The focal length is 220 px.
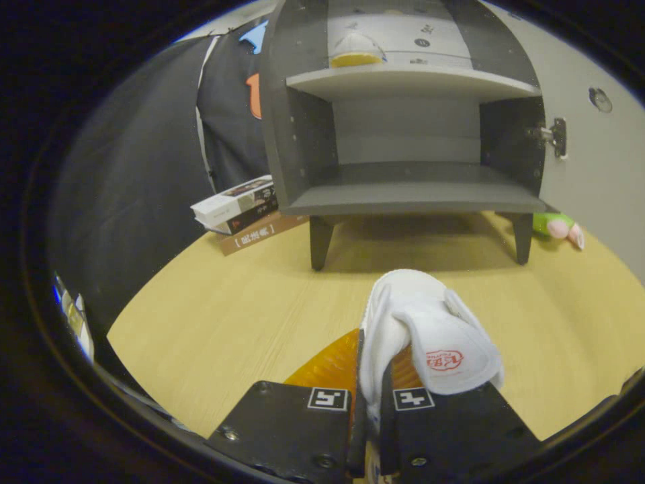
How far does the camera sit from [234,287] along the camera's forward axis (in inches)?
8.85

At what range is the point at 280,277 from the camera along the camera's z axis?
0.225 m

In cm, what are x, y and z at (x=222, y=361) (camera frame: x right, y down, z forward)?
(-9.1, 11.0, 14.4)

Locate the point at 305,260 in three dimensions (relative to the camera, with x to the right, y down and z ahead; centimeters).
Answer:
(-1.9, 2.3, 24.3)

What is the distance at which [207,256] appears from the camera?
297 mm

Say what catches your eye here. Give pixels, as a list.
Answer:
- shoe [422,329]

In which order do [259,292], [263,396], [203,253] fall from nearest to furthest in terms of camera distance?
1. [263,396]
2. [259,292]
3. [203,253]

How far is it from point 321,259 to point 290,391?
0.158 meters

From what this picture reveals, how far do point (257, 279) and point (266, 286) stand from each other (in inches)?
0.66

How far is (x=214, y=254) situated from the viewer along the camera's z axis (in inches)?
11.69

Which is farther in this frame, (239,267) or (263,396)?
(239,267)

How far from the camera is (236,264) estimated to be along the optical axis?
10.29 inches

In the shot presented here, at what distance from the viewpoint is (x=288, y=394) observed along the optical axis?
0.237ft

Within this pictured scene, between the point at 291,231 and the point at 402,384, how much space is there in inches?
10.10

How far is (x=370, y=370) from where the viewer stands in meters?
0.102

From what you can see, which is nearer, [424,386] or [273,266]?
[424,386]

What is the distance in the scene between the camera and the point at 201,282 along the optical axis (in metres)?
0.244
